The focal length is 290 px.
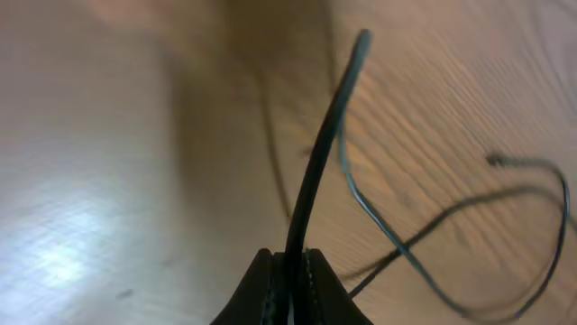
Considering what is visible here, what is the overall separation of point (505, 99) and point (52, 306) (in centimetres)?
39.1

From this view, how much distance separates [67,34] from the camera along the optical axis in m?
0.144

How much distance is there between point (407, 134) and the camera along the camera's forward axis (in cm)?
24.2

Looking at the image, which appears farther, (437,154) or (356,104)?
(437,154)

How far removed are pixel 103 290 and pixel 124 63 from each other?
0.417 ft

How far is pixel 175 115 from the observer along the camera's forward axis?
0.554 ft

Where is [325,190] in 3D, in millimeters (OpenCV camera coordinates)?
(26, 20, 216)

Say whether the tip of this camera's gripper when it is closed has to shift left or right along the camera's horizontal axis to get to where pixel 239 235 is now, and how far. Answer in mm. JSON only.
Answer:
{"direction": "left", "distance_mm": 33}

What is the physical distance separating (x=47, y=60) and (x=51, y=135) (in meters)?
0.037

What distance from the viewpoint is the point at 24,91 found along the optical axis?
0.460 feet

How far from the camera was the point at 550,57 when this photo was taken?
30.8 cm

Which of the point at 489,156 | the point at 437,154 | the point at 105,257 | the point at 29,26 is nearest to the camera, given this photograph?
the point at 29,26

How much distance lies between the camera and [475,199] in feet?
0.947

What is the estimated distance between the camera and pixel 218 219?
18.7 cm

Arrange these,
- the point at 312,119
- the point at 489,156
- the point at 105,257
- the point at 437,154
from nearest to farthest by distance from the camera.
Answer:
the point at 105,257, the point at 312,119, the point at 437,154, the point at 489,156

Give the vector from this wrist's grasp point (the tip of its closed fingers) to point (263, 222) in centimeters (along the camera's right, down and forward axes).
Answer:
(-1.7, 0.7, 10.5)

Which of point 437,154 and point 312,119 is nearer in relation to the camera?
point 312,119

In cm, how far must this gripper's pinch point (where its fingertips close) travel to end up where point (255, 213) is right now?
10.4

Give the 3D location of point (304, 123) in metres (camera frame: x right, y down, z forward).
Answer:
(0.009, -0.027, 0.202)

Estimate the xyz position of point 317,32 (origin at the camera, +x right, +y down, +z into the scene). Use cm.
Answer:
(1.8, -8.8, 19.8)

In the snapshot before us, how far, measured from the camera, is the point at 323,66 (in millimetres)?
203

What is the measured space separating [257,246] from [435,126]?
0.181m

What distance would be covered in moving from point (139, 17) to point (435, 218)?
0.274 m

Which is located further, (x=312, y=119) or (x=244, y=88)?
(x=312, y=119)

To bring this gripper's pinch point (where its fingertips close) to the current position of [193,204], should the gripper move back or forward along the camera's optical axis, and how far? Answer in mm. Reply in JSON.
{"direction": "forward", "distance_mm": 84}

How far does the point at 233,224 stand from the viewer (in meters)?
0.191

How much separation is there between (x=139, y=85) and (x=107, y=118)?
0.024m
